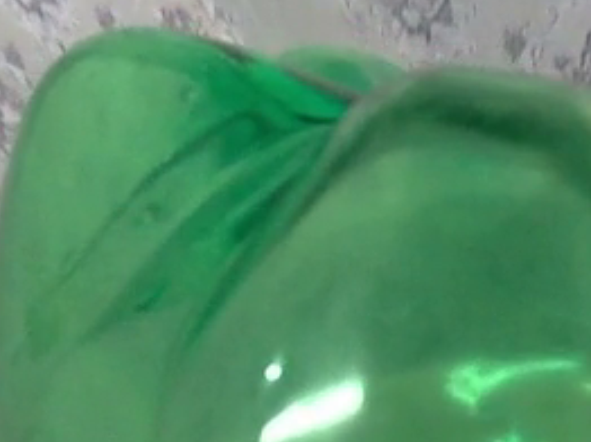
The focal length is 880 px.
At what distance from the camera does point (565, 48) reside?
356 mm

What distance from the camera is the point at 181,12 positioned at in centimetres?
40.8

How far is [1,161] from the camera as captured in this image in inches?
19.25

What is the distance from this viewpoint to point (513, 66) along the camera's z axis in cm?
36.8
